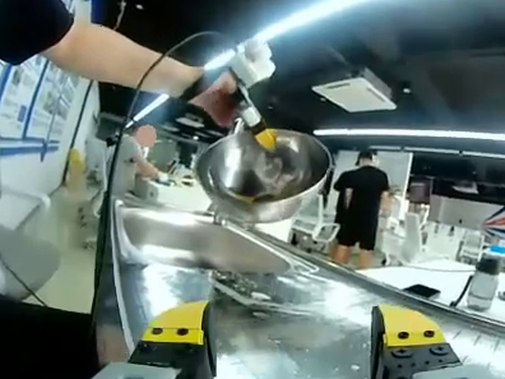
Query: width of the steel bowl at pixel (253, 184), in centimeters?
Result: 19.3cm.
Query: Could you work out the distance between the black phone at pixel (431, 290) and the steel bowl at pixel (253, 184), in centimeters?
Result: 53.3cm.
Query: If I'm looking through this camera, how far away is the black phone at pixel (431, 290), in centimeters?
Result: 58.8cm.
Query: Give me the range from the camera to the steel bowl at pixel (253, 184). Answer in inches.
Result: 17.1in.
